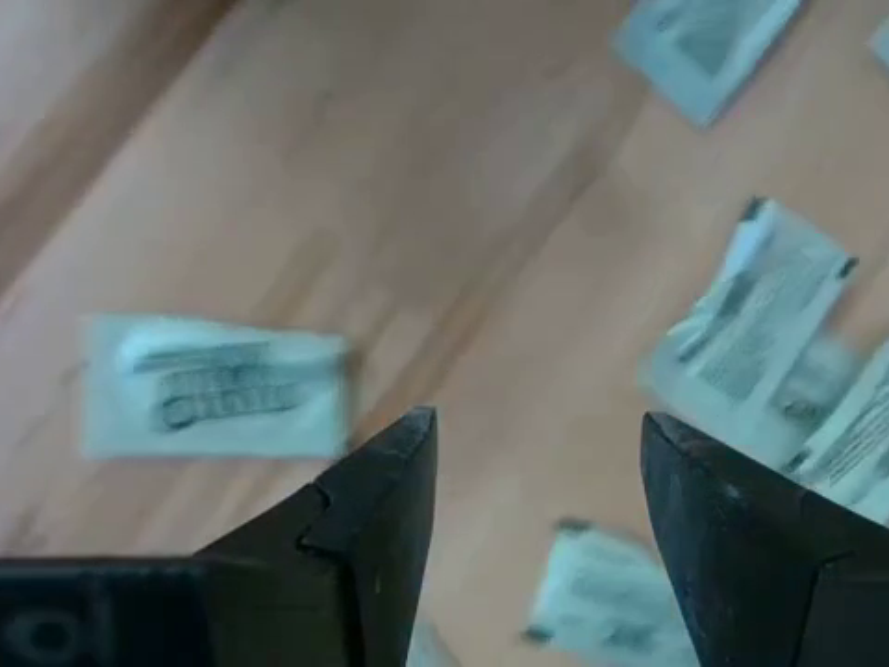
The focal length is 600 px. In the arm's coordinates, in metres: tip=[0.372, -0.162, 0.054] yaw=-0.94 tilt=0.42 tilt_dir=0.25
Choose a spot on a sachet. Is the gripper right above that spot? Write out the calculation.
Sachet: pixel (215, 382)
Going straight down, the gripper lands at: (501, 419)
Offset right in the image ~ -0.073 m
Offset up in the image ~ 0.011 m
Image right, in the arm's axes = (cos(yaw), sin(yaw)) = (cos(-0.94), sin(-0.94)) = (0.590, -0.808)
Image up, in the arm's axes = (-sin(yaw), cos(yaw)) = (0.808, 0.590)
Move = offset right * image right + offset up * image up = -0.073 * (0.590, -0.808) + 0.011 * (0.808, 0.590) = (-0.034, 0.065) m
New position = tip + move = (0.372, -0.162) + (-0.034, 0.065) = (0.338, -0.097) m
Length of the move = sqrt((-0.034)**2 + 0.065**2) = 0.073 m
Lined up (within 0.02 m)? 0.073 >= 0.02, so no
